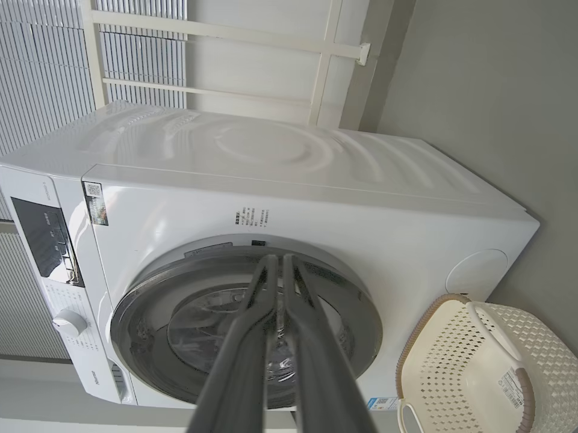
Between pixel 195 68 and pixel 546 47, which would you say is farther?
pixel 195 68

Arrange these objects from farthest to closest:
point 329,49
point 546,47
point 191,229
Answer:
point 329,49 > point 546,47 > point 191,229

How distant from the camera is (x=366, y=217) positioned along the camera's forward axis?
436mm

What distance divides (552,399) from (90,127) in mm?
821

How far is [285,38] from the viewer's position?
113.6cm

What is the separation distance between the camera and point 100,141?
486 mm

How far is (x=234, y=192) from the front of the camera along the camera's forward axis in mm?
402

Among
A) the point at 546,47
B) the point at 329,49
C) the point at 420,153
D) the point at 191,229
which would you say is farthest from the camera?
the point at 329,49

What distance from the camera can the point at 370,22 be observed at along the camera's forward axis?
1.177 meters

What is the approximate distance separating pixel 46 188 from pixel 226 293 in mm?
295

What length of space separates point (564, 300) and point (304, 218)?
0.420 m

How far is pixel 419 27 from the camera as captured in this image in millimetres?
970

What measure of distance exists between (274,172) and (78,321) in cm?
43.6

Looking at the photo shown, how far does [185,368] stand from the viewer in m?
0.568

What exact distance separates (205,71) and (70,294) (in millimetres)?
1067

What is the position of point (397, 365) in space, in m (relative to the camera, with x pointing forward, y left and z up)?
(0.610, -0.230, -0.319)

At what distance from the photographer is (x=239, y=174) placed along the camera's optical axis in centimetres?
45.1

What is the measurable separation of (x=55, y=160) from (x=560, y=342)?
77.6 centimetres

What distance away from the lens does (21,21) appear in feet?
3.705

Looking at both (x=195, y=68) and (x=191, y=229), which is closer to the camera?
(x=191, y=229)

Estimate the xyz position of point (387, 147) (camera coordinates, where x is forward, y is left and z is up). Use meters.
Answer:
(0.751, -0.240, 0.168)

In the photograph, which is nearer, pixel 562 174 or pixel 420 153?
pixel 562 174

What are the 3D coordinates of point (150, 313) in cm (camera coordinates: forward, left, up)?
(45.6, 22.7, -15.9)
